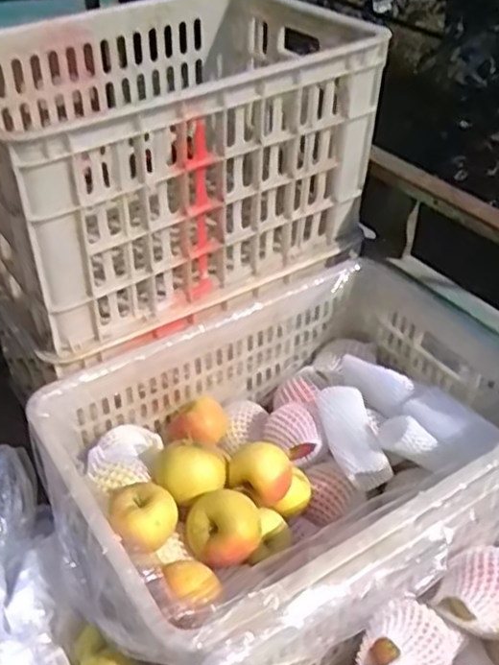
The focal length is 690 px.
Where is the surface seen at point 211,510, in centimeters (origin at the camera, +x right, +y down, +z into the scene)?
(-3.9, 17.8, 68.9)

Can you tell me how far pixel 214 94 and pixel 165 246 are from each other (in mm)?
181

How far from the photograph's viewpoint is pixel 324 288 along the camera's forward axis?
948mm

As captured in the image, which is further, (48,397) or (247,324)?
(247,324)

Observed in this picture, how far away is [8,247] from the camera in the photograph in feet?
2.671

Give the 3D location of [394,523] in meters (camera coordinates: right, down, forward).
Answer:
(0.136, 0.180, 0.660)

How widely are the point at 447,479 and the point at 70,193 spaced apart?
0.475 m

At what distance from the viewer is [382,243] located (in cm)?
107.0

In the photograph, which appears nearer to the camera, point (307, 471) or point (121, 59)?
point (307, 471)

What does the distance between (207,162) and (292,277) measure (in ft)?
0.817

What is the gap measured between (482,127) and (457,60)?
35.9cm

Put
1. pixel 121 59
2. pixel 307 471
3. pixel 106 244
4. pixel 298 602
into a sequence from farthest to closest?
pixel 121 59
pixel 307 471
pixel 106 244
pixel 298 602

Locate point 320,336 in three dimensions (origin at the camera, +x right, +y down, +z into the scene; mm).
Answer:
(101, 5, 998)

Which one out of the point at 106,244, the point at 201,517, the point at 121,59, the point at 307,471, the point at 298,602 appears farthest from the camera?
the point at 121,59

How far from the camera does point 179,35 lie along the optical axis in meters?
1.009

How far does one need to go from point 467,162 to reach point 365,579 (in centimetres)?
182.0

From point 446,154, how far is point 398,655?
72.78 inches

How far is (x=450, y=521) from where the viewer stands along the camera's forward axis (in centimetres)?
67.4

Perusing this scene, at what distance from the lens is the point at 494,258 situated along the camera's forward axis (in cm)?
167.2

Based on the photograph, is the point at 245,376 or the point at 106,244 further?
the point at 245,376

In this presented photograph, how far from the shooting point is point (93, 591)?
61.3 cm

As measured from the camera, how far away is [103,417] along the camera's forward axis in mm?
846

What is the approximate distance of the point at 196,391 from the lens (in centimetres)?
91.3
